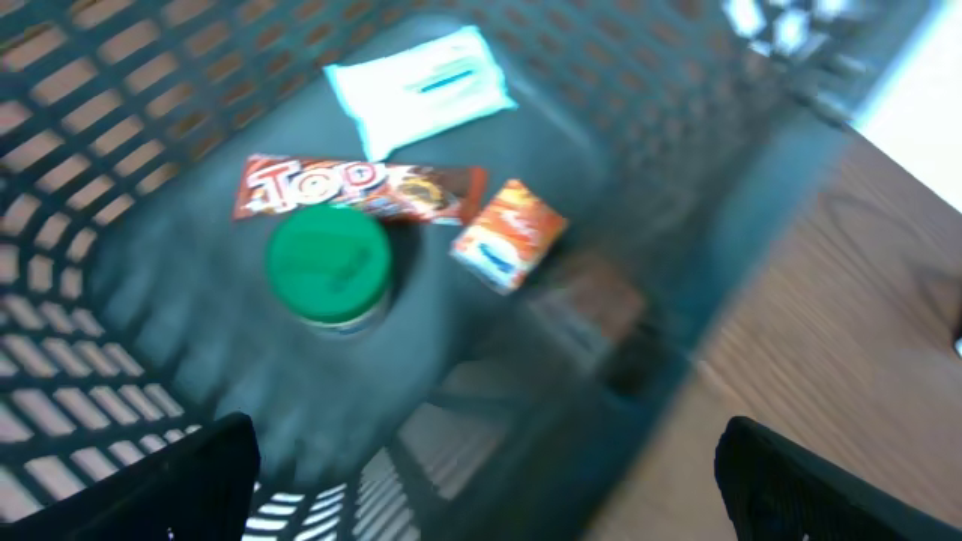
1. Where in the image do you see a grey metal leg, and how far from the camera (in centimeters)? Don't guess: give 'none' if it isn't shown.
none
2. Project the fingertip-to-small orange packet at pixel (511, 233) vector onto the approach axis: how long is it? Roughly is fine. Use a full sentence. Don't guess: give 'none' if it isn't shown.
The gripper's remaining advance to be level with the small orange packet at pixel (511, 233) is 25 cm.
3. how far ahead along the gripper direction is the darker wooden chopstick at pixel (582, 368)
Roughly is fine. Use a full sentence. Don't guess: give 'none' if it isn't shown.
none
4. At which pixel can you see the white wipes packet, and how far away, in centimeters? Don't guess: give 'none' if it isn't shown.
(421, 87), 38 cm
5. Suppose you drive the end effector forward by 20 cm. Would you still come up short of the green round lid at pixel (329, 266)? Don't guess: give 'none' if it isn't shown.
No.
